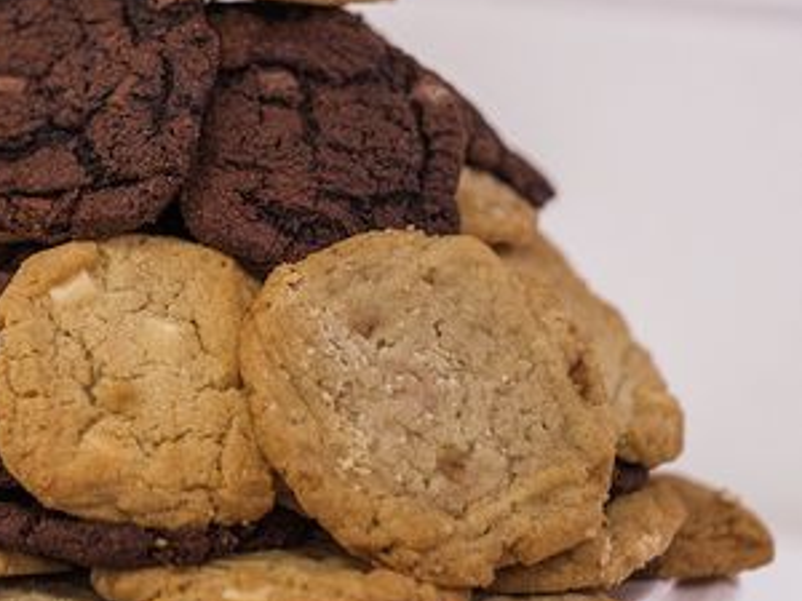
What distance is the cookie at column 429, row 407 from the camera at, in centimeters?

Estimated at 91.0 cm.

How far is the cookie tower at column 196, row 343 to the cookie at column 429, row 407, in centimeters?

That's roughly 5.6 cm.

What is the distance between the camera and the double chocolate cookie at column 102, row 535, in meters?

I'd estimate 0.897 m.

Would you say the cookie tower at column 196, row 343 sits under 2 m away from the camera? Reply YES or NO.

YES

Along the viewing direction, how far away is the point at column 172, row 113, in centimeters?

93.5 cm, roughly.

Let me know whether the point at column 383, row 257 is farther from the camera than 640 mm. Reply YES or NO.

YES

